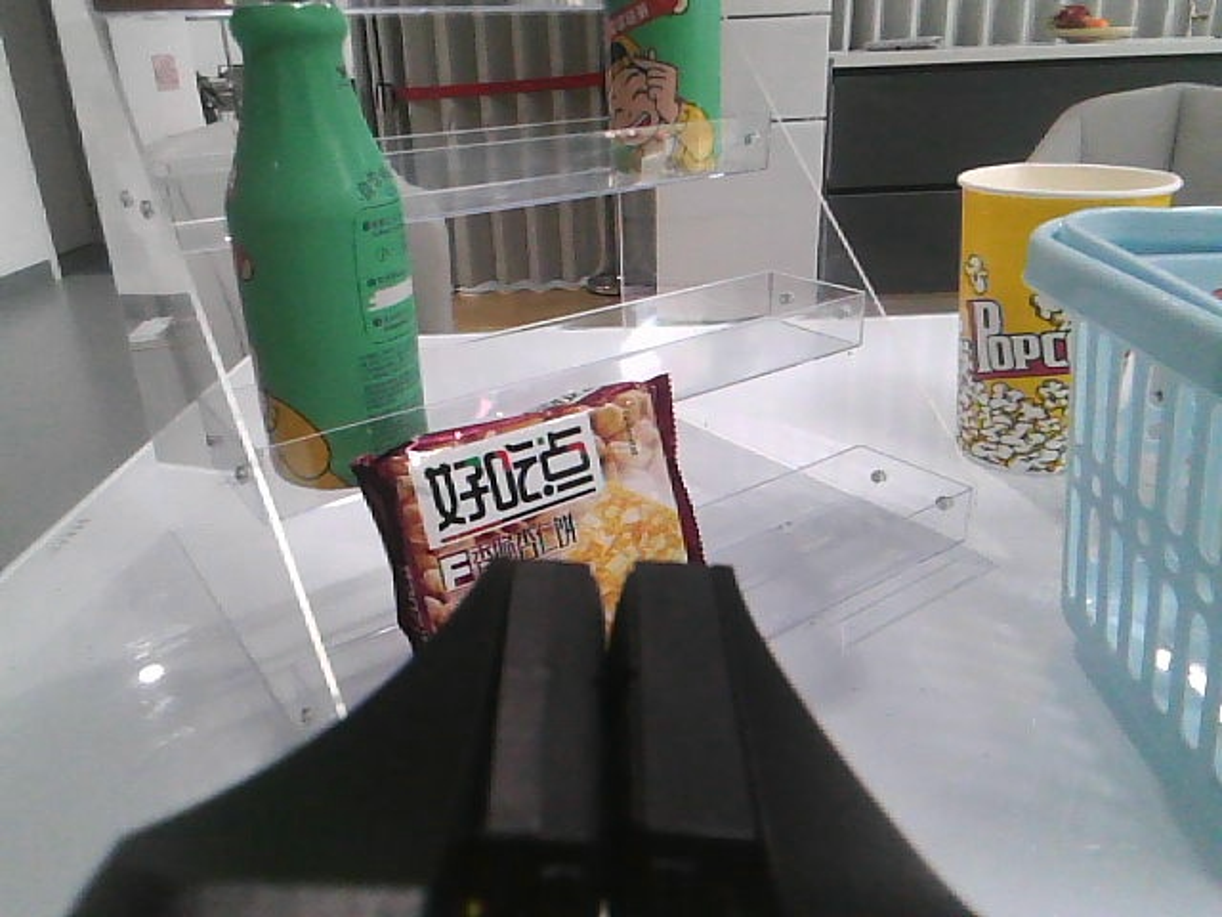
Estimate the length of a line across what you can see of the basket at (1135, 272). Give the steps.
Actual size ≈ 21.1 cm
Opposite edges: (1123, 209), (1123, 723)
Apparent size = 723 - 209 = 514 px
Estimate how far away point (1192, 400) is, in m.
0.30
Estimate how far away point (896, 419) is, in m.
0.69
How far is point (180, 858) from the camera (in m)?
0.06
